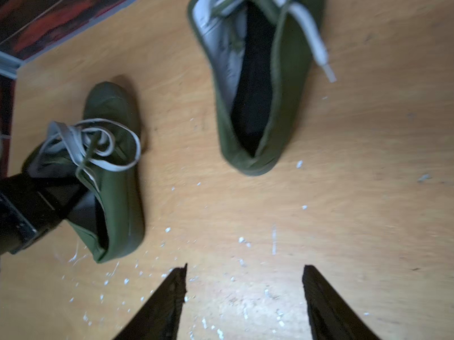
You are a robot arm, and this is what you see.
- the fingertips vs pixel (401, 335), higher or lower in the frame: Higher
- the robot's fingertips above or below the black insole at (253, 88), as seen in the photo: Below
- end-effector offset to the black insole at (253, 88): Right by 0.017 metres; up by 0.066 metres; forward by 0.173 metres
